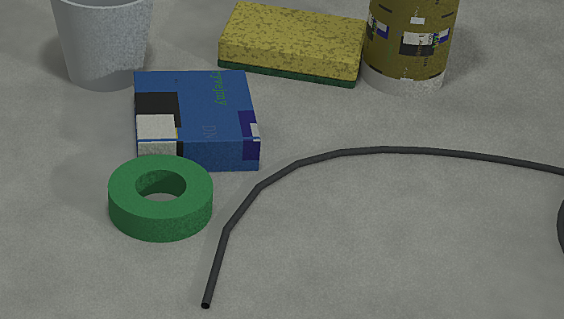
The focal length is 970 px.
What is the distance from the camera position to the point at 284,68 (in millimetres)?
751

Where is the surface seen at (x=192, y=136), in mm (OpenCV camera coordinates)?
(-59, -15, 639)

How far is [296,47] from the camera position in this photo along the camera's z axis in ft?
2.453

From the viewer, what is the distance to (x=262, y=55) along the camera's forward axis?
2.453 feet

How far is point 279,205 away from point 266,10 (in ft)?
0.726

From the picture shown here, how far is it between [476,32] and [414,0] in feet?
0.527

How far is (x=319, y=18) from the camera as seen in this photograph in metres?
0.788

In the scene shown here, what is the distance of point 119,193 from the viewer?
59.7 centimetres

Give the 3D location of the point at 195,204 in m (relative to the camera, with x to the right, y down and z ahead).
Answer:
(-0.053, 0.027, 0.594)

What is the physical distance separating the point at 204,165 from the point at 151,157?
1.51 inches

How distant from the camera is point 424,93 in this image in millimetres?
751

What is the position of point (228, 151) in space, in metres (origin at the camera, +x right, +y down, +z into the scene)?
(-0.035, -0.006, 0.644)

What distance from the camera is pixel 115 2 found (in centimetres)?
74.1

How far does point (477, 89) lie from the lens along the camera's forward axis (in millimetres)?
767

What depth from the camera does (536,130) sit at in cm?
72.5

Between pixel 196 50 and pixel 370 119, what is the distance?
0.158m

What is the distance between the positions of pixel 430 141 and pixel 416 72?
0.205ft
